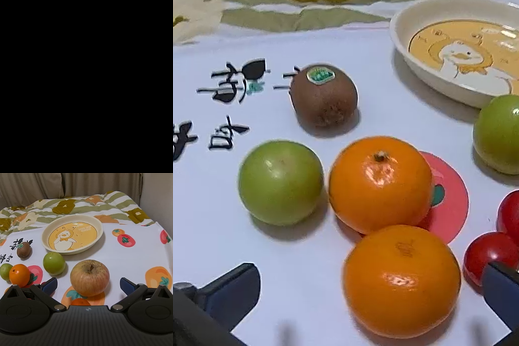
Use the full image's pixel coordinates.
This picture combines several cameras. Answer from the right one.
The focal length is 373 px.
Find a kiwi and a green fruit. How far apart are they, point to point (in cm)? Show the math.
Kiwi: pixel (323, 103), depth: about 26.4 cm
Green fruit: pixel (280, 182), depth: about 20.3 cm
Offset across the image: about 5.9 cm
Depth offset = 26.4 - 20.3 = 6.1 cm
Distance = sqrt(offset across the image^2 + depth offset^2) = sqrt(5.9^2 + 6.1^2) = 8.5 cm
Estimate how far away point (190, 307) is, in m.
0.084
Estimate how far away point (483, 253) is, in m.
0.194
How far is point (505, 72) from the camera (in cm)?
33.1
